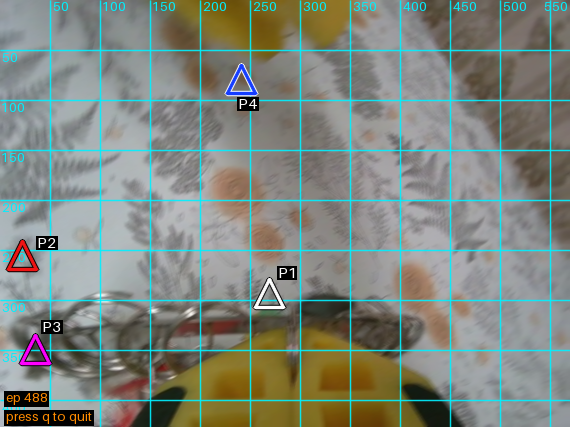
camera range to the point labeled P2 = 7 in
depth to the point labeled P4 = 12 in
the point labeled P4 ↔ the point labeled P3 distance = 10 in
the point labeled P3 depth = 7 in
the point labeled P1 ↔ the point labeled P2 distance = 6 in
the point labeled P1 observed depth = 9 in
